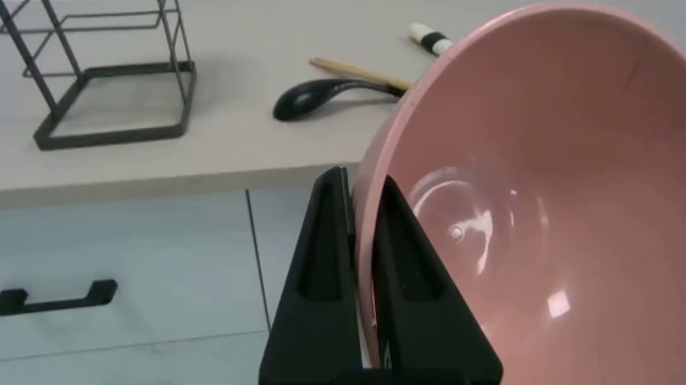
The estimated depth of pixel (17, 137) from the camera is 33.5 centimeters.
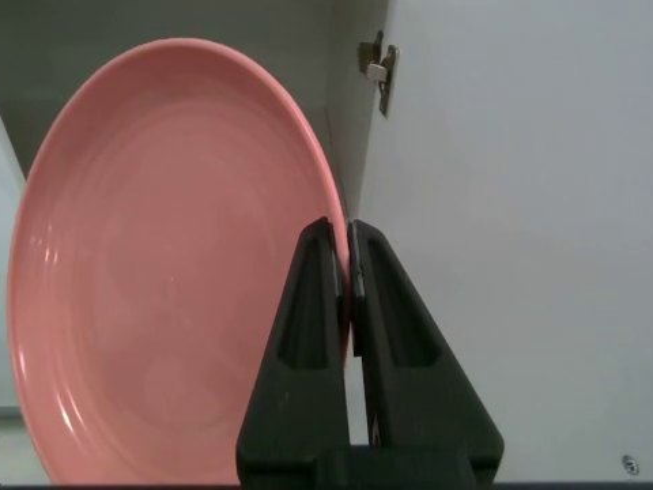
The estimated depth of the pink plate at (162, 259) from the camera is 17.0 centimeters.
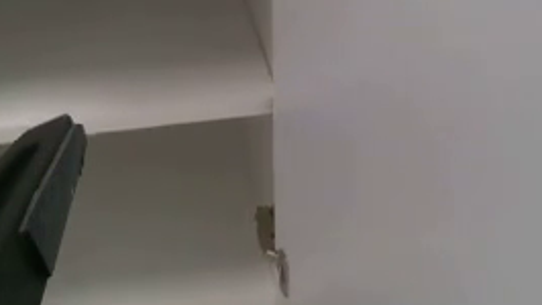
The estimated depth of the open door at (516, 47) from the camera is 26.5 centimeters.
